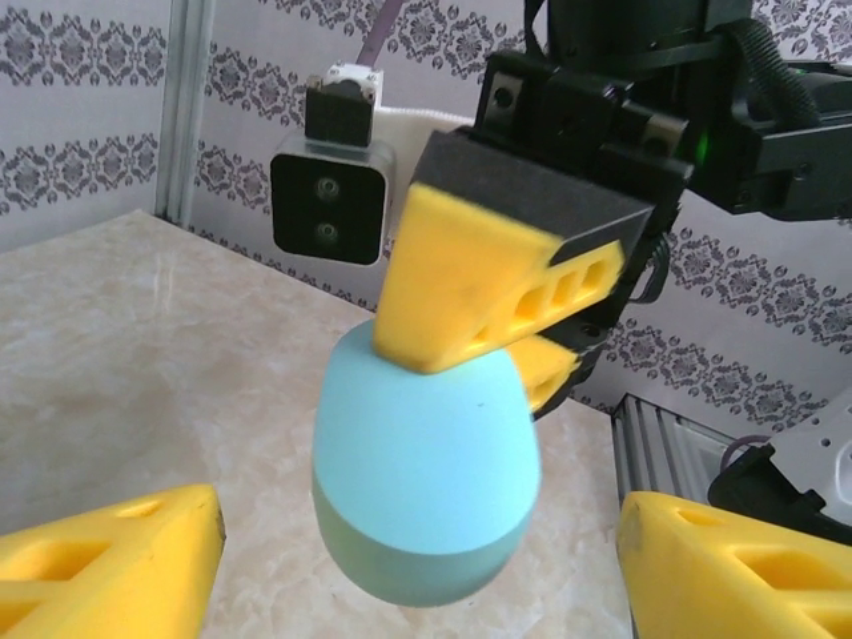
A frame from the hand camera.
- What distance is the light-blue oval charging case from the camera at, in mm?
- Approximately 91 millimetres
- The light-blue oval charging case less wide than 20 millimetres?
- Nope
